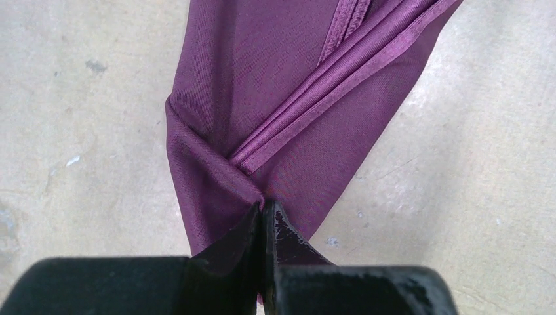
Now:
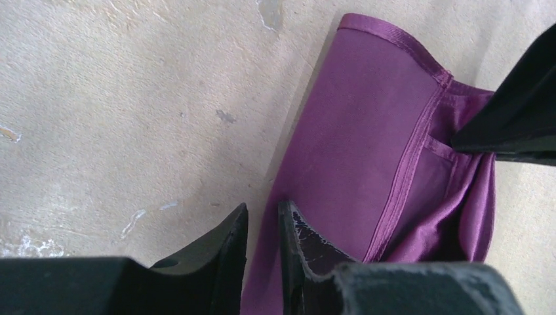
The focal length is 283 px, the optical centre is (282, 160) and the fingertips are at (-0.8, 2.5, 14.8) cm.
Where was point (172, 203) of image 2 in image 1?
[74, 158]
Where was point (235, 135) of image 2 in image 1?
[111, 83]
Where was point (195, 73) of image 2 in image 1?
[54, 29]
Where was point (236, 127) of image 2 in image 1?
[109, 75]
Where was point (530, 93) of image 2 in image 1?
out of view
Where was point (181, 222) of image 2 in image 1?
[87, 175]
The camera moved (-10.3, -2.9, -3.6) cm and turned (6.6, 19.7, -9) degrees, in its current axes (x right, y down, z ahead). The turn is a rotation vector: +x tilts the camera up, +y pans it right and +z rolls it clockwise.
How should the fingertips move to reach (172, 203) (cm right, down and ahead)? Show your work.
Match in image 1: (74, 158)
Lens distortion: small
With the camera's turn undone = (74, 158) rotated by (-6.6, -19.7, 9) degrees = (-135, 140)
Disparity in x = -135 - 172 = -307 px
Pixels from centre = -135 - 282 = -417 px
Depth = (focal length * move right - pixels from centre * move ahead) / disparity = (283 * (-10.3) - (-417) * (-3.6)) / (-307) = (-2914.9 - 1501.2) / (-307) = -4416.1 / (-307) = 14.4 cm
Right of the camera = (x - centre x) * depth / focal length = (172 - 282) * 14.4 / 283 = -5.6 cm
Down from the camera = (y - centre y) * depth / focal length = (203 - 160) * 14.4 / 283 = 2.2 cm
Offset = (right, down, depth) - fingertips = (-5.6, 2.2, 14.4) - (-0.8, 2.5, 14.8) = (-4.8, -0.3, -0.4) cm
Between the fingers? maybe
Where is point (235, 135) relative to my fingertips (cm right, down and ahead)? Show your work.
Match in image 1: (111, 83)
Lens distortion: small
With the camera's turn undone = (111, 83) rotated by (-6.6, -19.7, 9) degrees = (-35, 56)
Disparity in x = -35 - 235 = -270 px
Pixels from centre = -35 - 282 = -317 px
Depth = (focal length * move right - pixels from centre * move ahead) / disparity = (283 * (-10.3) - (-317) * (-3.6)) / (-270) = (-2914.9 - 1141.2) / (-270) = -4056.1 / (-270) = 15.0 cm
Right of the camera = (x - centre x) * depth / focal length = (235 - 282) * 15.0 / 283 = -2.5 cm
Down from the camera = (y - centre y) * depth / focal length = (135 - 160) * 15.0 / 283 = -1.3 cm
Offset = (right, down, depth) - fingertips = (-2.5, -1.3, 15.0) - (-0.8, 2.5, 14.8) = (-1.7, -3.8, 0.2) cm
Between the fingers? no
